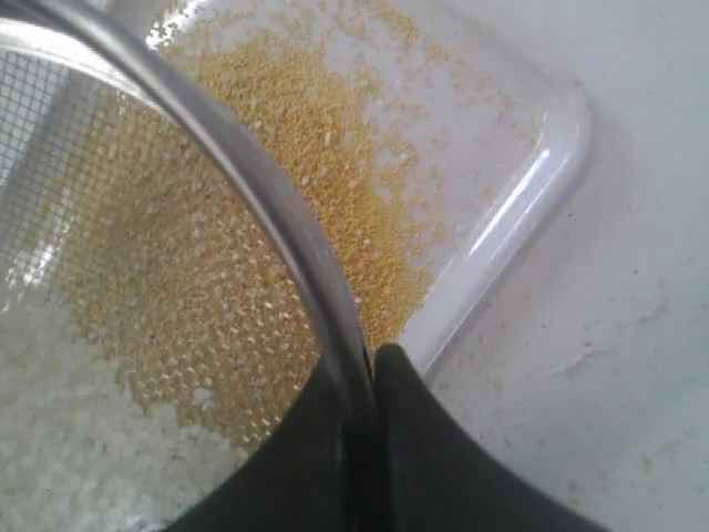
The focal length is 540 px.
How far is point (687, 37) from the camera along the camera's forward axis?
0.21m

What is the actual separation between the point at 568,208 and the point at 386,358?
5.55 inches

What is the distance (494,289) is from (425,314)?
0.099ft

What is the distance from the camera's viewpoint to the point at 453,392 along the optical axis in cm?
23.3

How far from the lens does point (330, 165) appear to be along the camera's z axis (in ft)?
0.71

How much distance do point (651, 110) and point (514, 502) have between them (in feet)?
0.64

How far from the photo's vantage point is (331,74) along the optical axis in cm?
21.5

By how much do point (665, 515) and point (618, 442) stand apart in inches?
1.51

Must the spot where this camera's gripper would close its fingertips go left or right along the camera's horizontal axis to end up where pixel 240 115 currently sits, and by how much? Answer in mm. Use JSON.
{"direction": "left", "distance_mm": 46}

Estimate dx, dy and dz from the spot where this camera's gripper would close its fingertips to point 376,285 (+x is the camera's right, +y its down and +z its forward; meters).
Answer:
(0.008, -0.017, 0.104)

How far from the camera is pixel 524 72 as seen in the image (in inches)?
8.33

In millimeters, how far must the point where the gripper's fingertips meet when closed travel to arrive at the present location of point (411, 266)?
108

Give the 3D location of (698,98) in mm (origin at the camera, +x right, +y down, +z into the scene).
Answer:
(132, -56, 210)

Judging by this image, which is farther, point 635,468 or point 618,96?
point 635,468

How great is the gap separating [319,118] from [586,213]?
113 millimetres

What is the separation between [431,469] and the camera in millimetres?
71

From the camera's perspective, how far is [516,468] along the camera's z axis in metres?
0.23

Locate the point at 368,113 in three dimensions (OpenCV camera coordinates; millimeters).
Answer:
(6, -52, 217)

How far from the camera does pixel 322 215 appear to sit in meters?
0.22

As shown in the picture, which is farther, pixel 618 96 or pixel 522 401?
pixel 522 401

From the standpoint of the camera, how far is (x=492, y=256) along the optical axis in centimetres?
22.1

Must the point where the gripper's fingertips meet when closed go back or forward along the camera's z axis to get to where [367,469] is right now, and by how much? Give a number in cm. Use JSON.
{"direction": "back", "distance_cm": 2.6}

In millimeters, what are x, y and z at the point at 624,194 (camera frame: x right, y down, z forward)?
(107, -19, 217)
